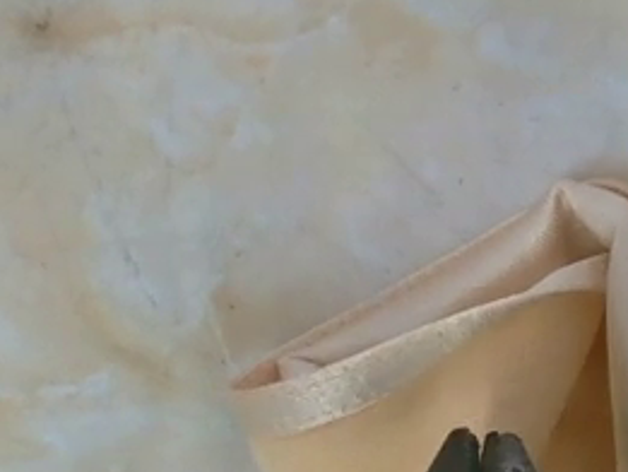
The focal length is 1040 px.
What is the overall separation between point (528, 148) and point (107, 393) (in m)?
0.086

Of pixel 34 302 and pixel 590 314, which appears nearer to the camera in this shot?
pixel 590 314

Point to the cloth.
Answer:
(626, 400)

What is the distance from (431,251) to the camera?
0.183 metres

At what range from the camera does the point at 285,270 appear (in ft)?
0.612

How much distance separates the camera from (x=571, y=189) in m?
0.179

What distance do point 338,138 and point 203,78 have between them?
25mm

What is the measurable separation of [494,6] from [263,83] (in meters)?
0.042

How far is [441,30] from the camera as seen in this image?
0.602 ft

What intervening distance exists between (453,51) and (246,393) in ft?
0.229

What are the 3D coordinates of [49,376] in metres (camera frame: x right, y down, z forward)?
(-0.046, 0.025, 0.191)

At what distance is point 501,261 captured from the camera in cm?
17.8

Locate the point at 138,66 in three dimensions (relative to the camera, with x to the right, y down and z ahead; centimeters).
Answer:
(-2.9, -2.9, 18.9)

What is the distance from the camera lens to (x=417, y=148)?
0.184 m

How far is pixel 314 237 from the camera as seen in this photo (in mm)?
186

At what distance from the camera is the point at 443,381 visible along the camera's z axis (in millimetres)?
172
